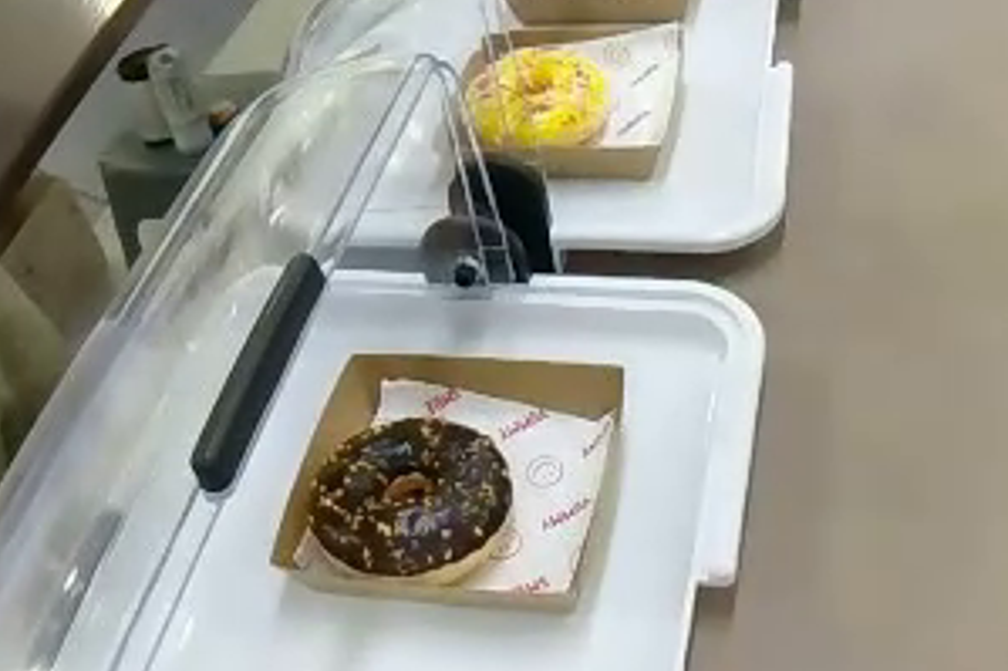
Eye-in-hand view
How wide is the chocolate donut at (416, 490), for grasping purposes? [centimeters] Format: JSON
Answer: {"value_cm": 9.0}
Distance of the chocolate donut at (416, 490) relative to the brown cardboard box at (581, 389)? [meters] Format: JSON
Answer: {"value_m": 0.097}
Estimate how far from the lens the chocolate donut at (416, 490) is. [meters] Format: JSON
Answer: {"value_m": 0.548}
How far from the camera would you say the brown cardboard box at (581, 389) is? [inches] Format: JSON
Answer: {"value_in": 23.2}
